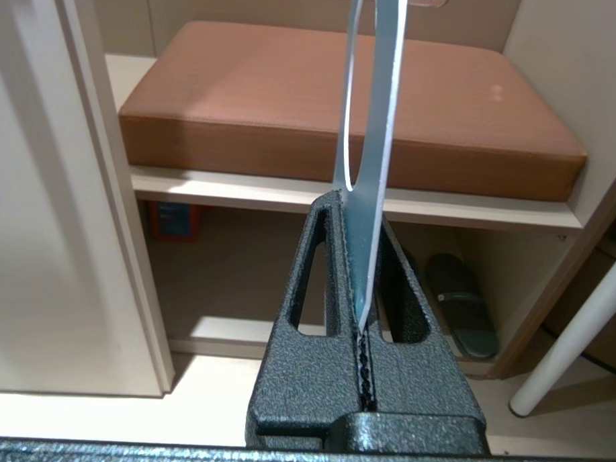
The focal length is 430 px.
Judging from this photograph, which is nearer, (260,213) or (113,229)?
(113,229)

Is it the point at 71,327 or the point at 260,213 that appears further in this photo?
the point at 260,213

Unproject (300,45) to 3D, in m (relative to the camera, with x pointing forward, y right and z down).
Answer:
(0.827, -0.015, -0.356)

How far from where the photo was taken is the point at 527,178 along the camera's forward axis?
2.103ft

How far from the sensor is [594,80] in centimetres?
62.9

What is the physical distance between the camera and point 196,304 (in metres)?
0.90

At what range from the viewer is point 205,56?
748 mm

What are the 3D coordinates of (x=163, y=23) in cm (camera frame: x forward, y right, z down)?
(92.4, -31.2, -44.8)

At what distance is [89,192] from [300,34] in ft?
1.87

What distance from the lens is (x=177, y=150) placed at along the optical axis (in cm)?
62.9

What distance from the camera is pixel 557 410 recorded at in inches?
34.36

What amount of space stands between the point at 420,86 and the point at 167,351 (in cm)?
63.4

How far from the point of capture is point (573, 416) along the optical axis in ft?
2.85

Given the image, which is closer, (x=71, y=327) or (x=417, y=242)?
(x=71, y=327)

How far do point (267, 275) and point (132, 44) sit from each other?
595 millimetres

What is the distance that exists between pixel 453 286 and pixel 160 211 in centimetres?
66.0

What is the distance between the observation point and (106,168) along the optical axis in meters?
0.49
